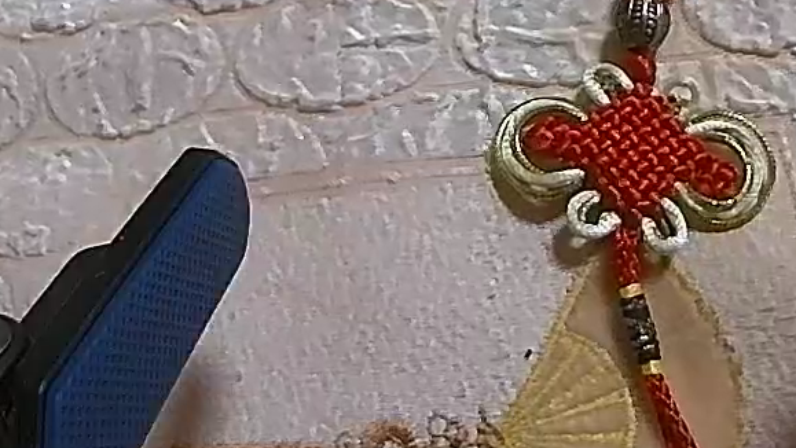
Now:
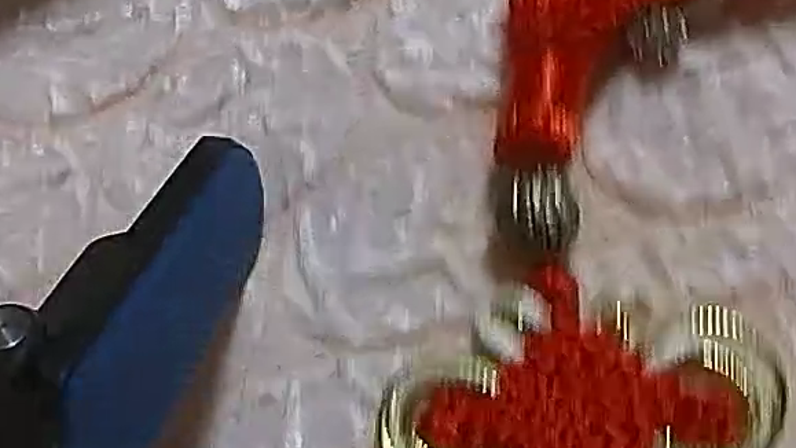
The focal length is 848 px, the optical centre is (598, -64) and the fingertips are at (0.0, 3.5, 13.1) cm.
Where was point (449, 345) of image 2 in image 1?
[560, 93]
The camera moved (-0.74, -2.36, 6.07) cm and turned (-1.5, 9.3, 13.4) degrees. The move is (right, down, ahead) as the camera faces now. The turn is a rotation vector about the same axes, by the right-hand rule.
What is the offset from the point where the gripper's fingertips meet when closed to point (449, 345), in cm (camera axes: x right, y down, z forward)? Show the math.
In image 1: (560, 93)
Lens distortion: too large to triangulate
Depth: about 10.2 cm
Right of the camera: about -2.0 cm
Down from the camera: about 5.4 cm
Offset = (right, down, depth) - fingertips = (-2.0, 5.4, 10.2) - (0.0, 3.5, 13.1) = (-2.0, 1.9, -2.9) cm
Is that point where the fingertips would close? maybe
